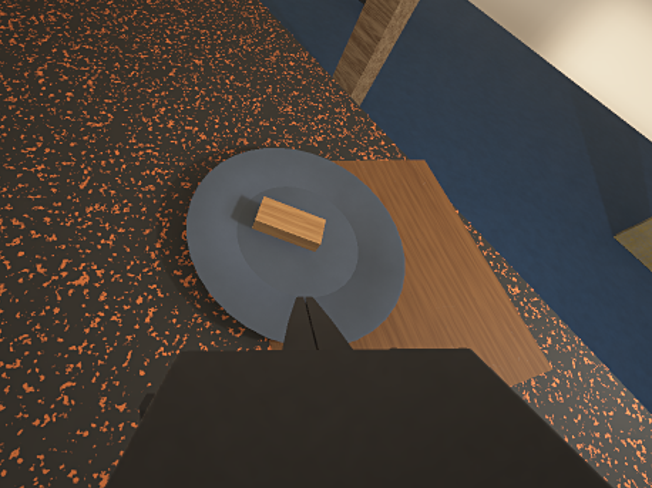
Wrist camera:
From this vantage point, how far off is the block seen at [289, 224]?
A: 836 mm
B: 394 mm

B

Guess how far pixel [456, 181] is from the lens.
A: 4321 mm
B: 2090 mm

B

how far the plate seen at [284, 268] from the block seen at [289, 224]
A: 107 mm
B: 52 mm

B

